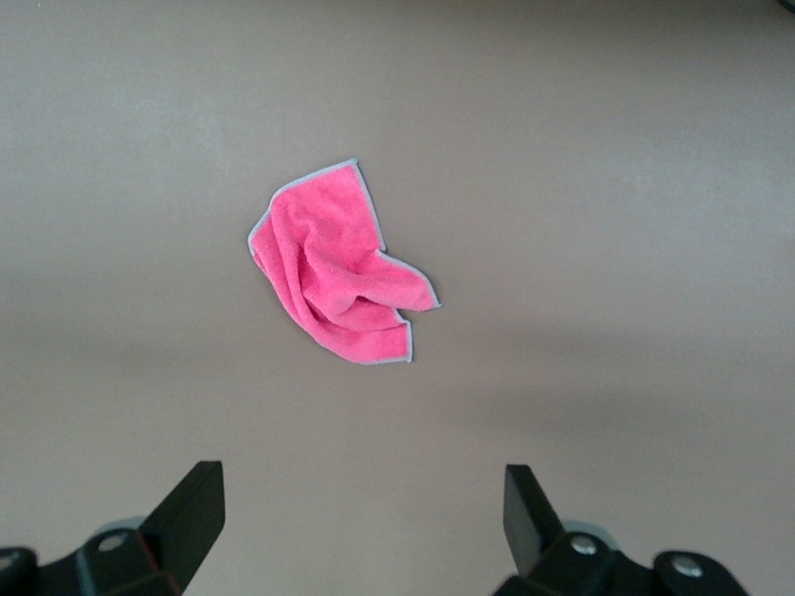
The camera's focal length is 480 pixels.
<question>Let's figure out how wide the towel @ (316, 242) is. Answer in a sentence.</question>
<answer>The real-world width of the towel @ (316, 242) is close to 5.2 inches.</answer>
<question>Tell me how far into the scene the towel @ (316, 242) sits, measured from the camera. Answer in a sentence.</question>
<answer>The picture puts the towel @ (316, 242) at a depth of 21.1 inches.</answer>
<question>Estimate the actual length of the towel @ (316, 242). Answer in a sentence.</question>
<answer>Along its longest axis, the towel @ (316, 242) measures 9.3 inches.</answer>
